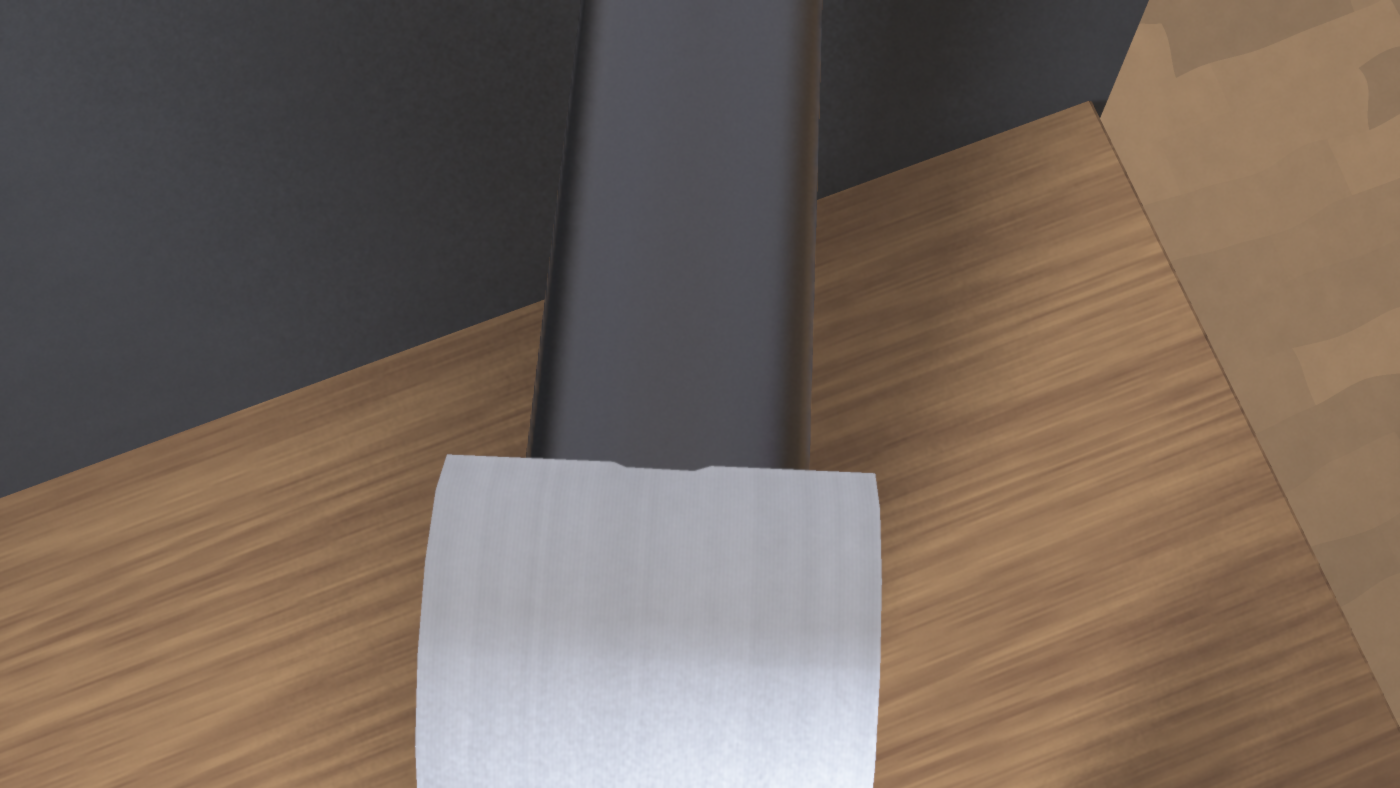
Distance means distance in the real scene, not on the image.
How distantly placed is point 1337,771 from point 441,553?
78.3cm

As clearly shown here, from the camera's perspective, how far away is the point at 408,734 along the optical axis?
103.2 cm

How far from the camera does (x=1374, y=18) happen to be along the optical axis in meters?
2.100

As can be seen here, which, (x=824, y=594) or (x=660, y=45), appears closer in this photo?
(x=824, y=594)

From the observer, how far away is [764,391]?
369 millimetres

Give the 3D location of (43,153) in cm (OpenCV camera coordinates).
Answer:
(-22.5, -8.2, 78.7)

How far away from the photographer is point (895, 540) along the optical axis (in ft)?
3.486

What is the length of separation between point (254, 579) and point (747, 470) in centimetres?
73.5

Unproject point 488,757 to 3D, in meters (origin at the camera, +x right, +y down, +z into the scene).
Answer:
(-0.030, 0.052, 0.331)

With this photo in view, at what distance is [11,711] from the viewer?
3.390ft

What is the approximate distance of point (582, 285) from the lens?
38.2cm

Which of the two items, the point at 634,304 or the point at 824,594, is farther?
the point at 634,304

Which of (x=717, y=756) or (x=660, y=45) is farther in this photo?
(x=660, y=45)

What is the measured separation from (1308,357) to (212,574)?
3.975 ft

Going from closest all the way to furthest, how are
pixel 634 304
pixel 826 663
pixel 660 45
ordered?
pixel 826 663 → pixel 634 304 → pixel 660 45

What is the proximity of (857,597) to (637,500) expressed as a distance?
0.119 feet

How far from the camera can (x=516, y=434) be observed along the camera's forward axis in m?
1.076

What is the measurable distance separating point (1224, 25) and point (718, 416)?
1831 millimetres

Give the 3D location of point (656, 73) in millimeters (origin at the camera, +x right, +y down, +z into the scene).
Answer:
(-8, -56, 405)

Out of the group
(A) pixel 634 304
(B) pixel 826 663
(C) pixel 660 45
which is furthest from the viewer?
(C) pixel 660 45

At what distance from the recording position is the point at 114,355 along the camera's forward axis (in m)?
0.965

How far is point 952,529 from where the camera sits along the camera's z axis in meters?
1.064

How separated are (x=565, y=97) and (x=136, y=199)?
17.1 centimetres
